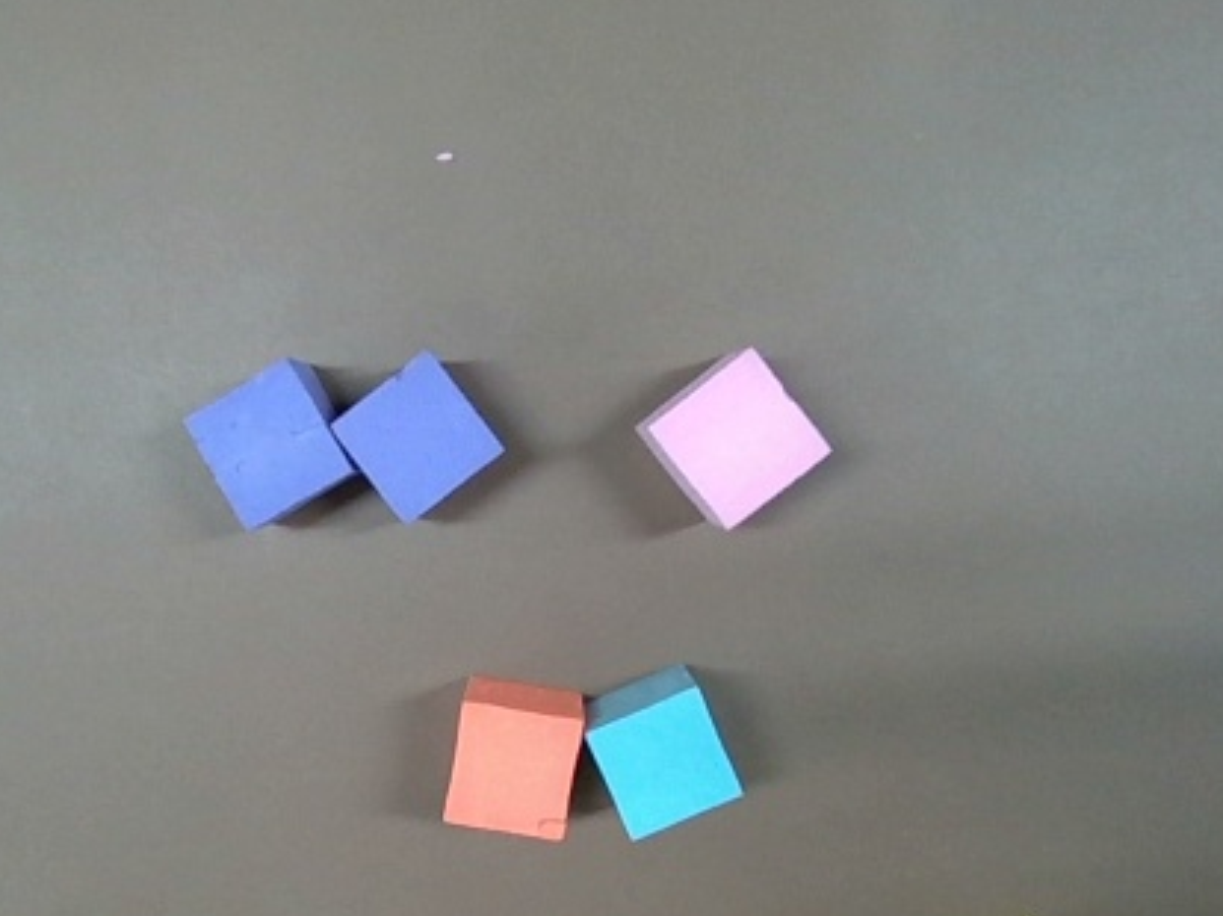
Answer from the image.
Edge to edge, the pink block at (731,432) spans 6 centimetres.
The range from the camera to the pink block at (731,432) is 53 centimetres.
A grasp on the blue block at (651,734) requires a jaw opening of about 6 centimetres.
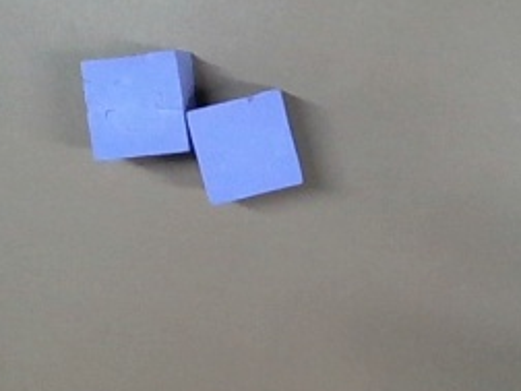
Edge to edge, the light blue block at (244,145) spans 6 centimetres.
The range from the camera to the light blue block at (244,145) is 49 centimetres.
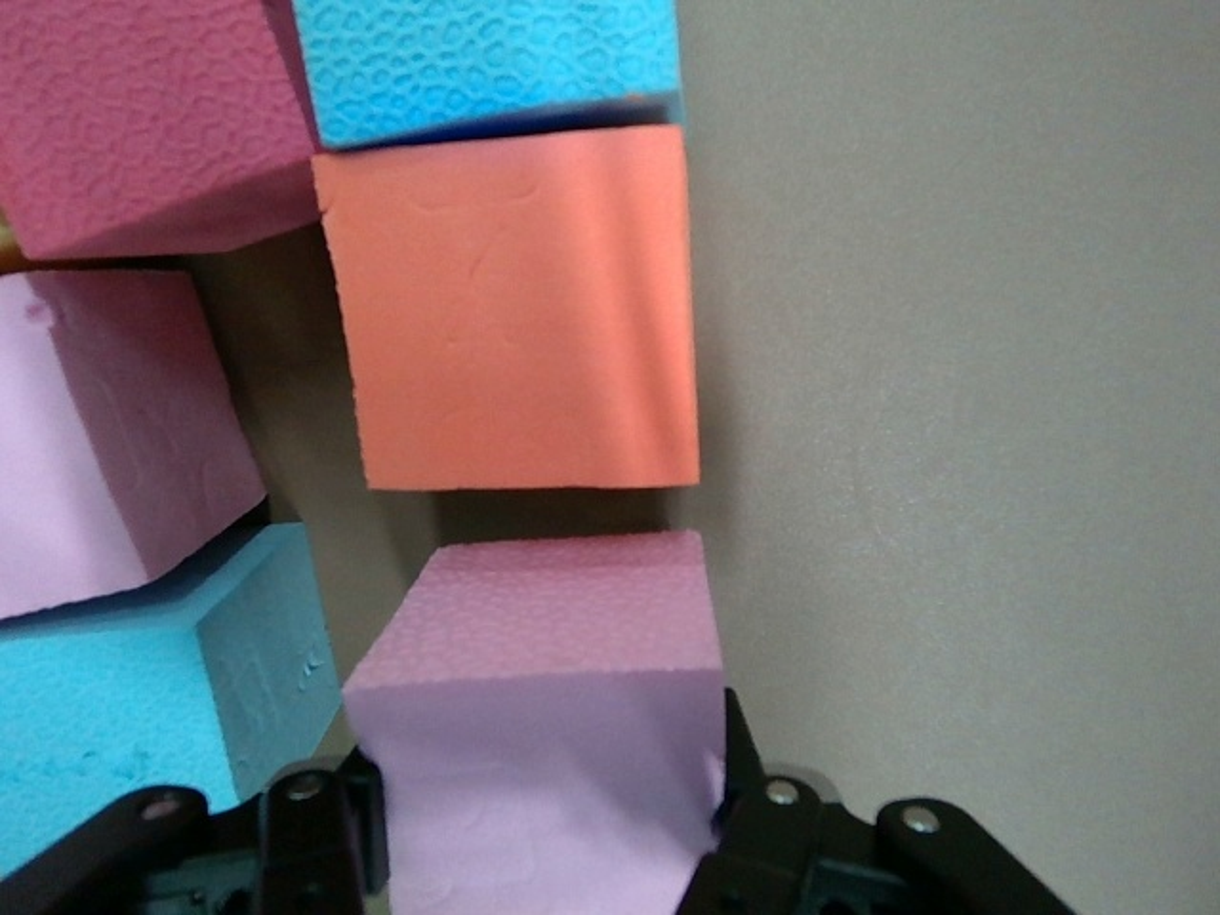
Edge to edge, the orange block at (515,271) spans 6 centimetres.
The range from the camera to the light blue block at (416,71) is 11 centimetres.
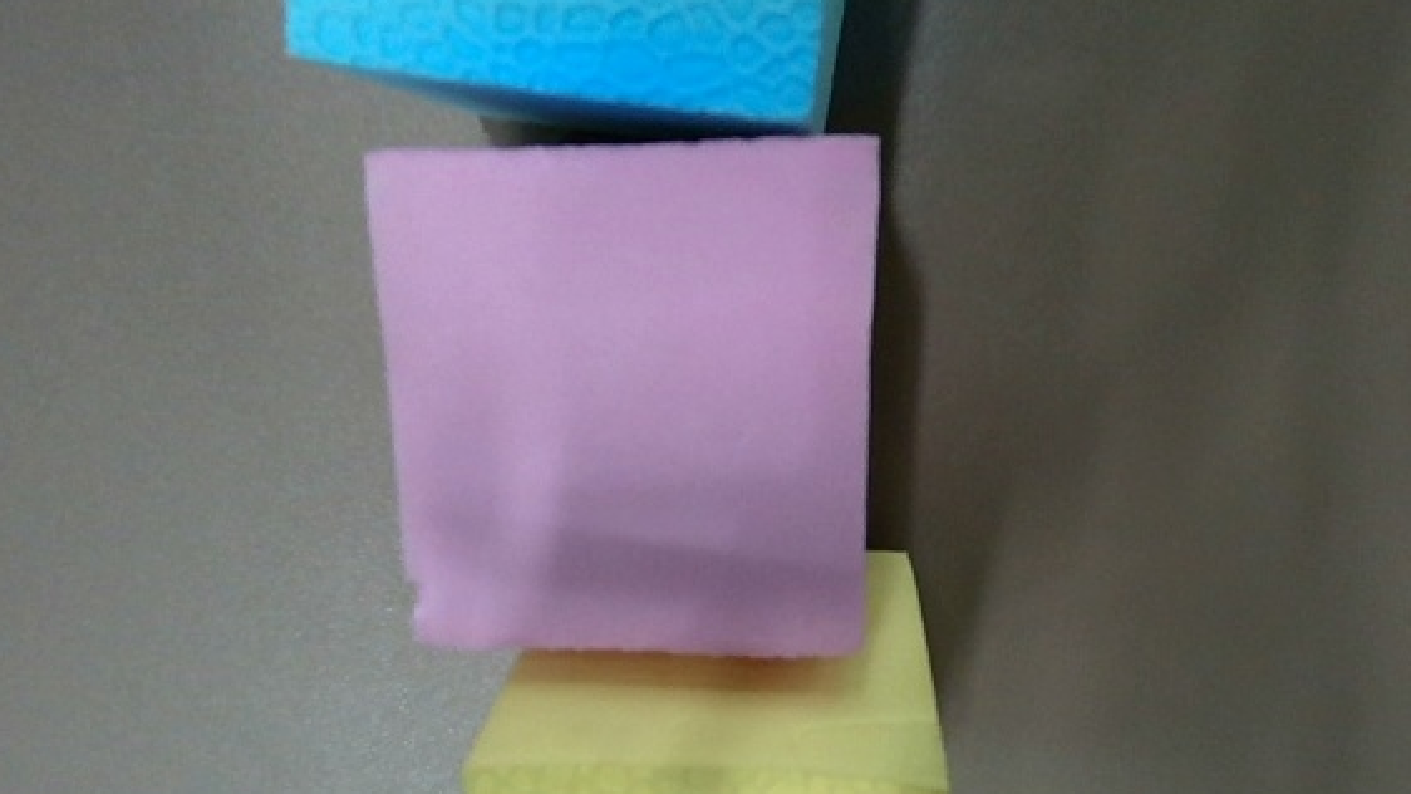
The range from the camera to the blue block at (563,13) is 10 centimetres.
